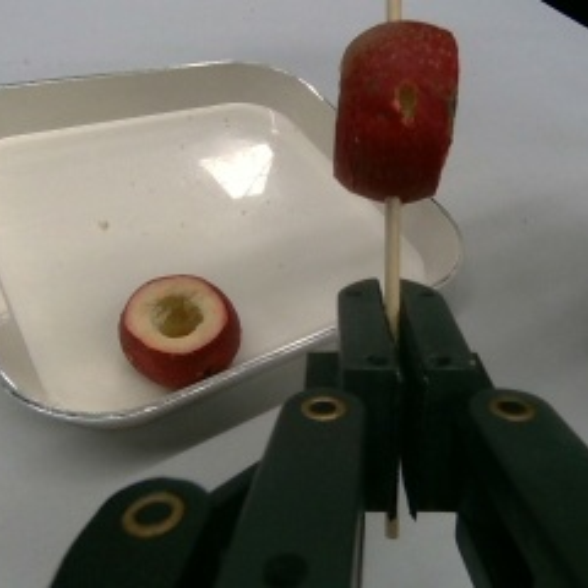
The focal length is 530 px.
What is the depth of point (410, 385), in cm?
7.3
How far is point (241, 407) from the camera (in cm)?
14.9
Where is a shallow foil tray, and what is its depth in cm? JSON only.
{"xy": [116, 177], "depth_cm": 19.8}
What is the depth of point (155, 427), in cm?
14.0
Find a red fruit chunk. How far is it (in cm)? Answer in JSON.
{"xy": [400, 67], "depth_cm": 7.1}
